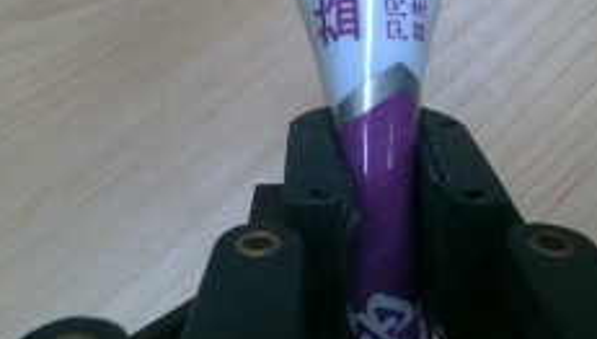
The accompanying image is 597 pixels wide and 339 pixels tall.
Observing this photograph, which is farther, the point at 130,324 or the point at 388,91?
the point at 130,324

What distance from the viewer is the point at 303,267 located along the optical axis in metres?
0.071

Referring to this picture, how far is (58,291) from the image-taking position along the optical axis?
188mm

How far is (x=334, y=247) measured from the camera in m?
0.078

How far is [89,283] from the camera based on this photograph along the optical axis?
0.188 meters

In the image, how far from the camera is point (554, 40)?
0.195 metres

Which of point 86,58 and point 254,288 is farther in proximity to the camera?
point 86,58

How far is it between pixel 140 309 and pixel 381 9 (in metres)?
0.137

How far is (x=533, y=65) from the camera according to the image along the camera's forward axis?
19.4cm

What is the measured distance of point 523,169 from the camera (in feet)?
0.615

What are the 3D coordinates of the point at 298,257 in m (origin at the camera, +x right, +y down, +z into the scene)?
(0.000, 0.011, 0.071)

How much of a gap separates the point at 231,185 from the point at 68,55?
0.078m

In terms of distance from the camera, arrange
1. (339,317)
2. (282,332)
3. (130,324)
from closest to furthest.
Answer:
(282,332) → (339,317) → (130,324)

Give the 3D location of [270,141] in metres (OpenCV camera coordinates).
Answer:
(-0.010, -0.010, 0.193)

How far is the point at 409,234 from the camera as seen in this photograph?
0.090m

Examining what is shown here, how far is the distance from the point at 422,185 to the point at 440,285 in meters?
0.016

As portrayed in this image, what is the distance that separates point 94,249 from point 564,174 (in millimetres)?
159

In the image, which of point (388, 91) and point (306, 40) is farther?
point (306, 40)

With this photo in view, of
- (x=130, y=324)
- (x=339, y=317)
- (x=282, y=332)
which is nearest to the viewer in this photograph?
(x=282, y=332)

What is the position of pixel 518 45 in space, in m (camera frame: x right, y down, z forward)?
(0.079, -0.044, 0.195)

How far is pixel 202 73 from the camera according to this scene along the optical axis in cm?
19.9

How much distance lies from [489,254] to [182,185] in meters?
0.132

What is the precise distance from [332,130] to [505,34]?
0.422 feet
